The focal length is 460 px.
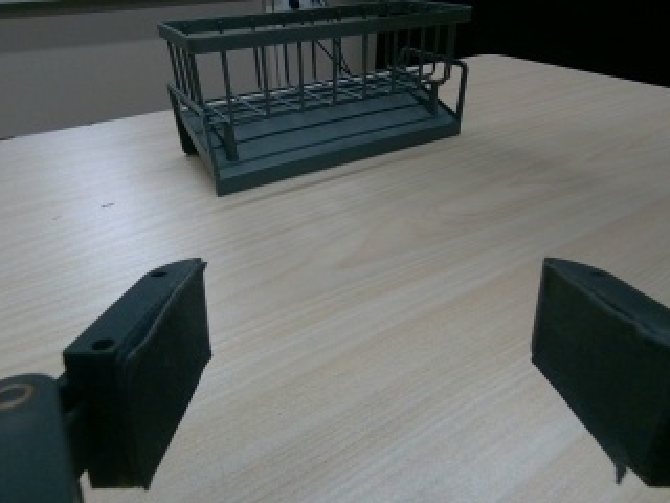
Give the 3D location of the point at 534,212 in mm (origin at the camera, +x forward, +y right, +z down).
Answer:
(301, 133, -26)

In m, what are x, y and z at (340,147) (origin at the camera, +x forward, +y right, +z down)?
(0.364, 0.004, -0.083)

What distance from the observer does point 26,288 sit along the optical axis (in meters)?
0.243

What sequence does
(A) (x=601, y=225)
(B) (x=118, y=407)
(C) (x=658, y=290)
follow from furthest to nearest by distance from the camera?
(A) (x=601, y=225), (C) (x=658, y=290), (B) (x=118, y=407)

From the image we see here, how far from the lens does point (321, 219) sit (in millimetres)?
298

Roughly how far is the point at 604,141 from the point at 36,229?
0.458 m

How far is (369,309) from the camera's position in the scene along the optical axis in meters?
0.225

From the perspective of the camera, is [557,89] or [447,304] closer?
[447,304]

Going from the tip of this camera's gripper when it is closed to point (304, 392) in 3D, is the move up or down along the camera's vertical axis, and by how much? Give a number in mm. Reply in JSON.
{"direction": "down", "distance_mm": 50}

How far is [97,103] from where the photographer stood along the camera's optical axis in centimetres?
169.4

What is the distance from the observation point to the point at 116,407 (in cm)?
6.7

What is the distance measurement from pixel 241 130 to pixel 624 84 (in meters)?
0.501

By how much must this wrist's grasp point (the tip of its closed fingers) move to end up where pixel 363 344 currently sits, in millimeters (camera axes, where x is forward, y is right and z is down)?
(91, 3, 34)

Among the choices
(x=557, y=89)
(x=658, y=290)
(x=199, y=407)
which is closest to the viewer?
(x=199, y=407)

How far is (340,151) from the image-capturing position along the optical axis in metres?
0.363

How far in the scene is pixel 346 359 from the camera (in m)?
0.198

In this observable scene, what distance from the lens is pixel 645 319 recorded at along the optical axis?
7.2 cm

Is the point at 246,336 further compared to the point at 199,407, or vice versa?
the point at 246,336

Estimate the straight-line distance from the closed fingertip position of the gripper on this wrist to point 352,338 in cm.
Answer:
10.0

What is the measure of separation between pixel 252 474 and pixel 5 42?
1.860 metres

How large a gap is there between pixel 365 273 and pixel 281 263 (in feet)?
0.158

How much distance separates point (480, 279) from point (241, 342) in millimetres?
128

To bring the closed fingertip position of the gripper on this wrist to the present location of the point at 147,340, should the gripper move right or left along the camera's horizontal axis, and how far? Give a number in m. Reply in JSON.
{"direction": "left", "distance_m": 0.040}

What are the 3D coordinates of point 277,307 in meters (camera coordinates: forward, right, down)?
(0.227, -0.029, 0.028)

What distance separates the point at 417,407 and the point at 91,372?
138mm

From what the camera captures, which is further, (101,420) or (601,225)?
(601,225)

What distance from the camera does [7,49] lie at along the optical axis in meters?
1.495
